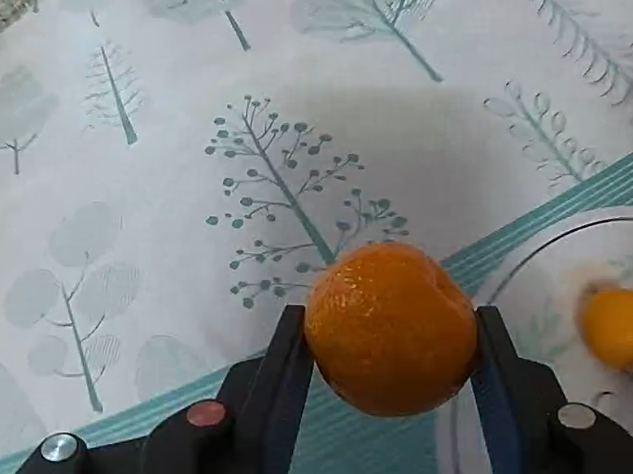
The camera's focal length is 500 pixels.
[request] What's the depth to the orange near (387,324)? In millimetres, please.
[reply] ~95 mm.
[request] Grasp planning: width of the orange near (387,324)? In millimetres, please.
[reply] ~34 mm.
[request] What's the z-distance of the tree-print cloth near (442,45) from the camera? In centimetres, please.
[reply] ~27.9 cm.
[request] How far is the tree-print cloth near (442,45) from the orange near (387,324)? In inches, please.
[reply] ~8.6 in.
